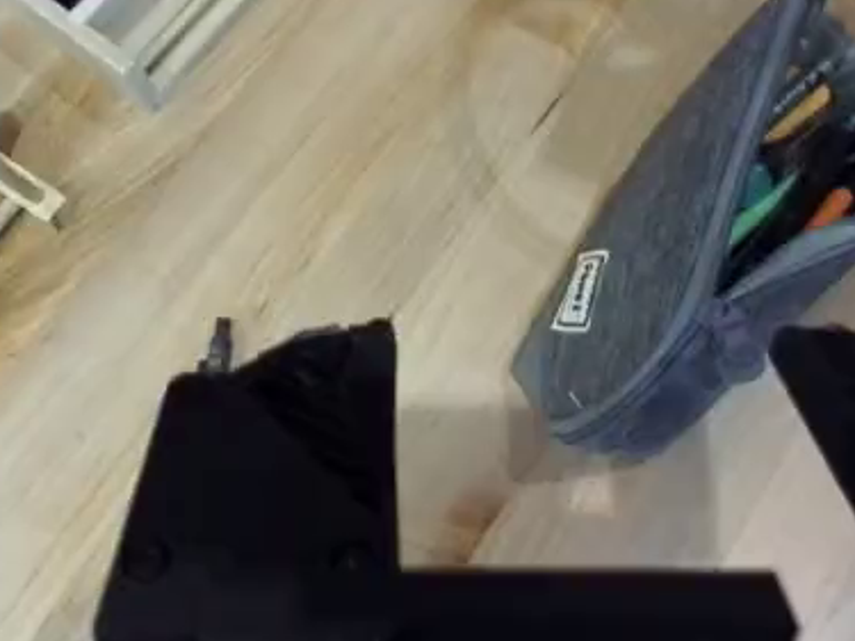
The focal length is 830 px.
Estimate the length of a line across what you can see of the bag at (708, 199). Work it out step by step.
Actual span ~ 9.4 cm
Edge pixels: (649, 140), (812, 303)
Span in the image = sqrt((812 - 649)**2 + (303 - 140)**2) = 231 px
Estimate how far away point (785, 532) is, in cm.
36.9
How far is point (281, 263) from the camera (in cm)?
40.6
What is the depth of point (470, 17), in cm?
43.9
